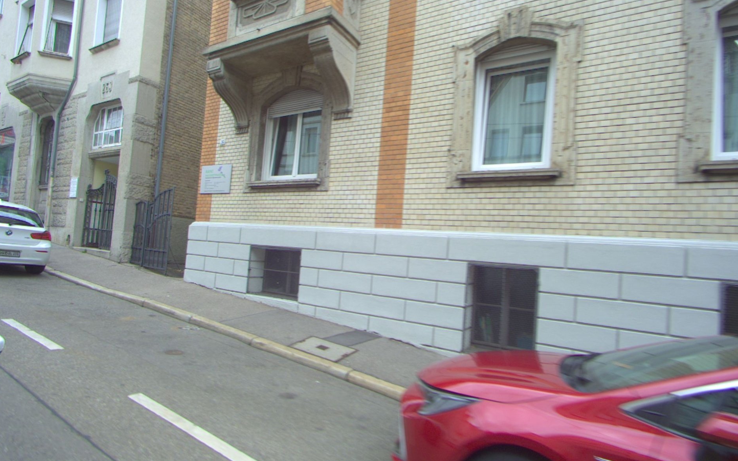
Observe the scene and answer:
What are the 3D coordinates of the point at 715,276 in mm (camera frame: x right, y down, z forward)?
(3650, 472, 4083)

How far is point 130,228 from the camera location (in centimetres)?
1044

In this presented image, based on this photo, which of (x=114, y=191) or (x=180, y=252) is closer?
(x=180, y=252)

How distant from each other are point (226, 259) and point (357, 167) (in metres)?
3.47

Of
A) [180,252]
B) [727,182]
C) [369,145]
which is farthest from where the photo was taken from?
[180,252]

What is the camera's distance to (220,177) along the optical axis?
8415mm

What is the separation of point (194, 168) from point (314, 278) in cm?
735

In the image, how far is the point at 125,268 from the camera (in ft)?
32.3

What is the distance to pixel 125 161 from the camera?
34.5ft

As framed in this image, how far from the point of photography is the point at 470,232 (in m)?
5.52

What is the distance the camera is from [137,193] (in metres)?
10.6

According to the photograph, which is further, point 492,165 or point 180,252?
point 180,252

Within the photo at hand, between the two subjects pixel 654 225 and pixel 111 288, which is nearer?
pixel 654 225

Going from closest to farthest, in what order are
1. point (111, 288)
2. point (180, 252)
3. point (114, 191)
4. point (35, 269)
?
point (111, 288), point (35, 269), point (180, 252), point (114, 191)

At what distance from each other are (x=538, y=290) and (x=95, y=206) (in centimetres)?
1320

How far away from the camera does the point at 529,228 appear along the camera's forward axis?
5159mm

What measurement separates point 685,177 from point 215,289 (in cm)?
794

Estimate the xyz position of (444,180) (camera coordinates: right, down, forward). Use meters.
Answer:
(1.13, -0.72, 5.79)

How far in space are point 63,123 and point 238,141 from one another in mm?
8618

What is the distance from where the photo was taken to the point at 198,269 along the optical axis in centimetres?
844

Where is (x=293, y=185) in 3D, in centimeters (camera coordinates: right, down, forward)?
(-140, -81, 724)

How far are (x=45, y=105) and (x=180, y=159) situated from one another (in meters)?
5.66

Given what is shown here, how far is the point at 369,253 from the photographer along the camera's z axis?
627 centimetres
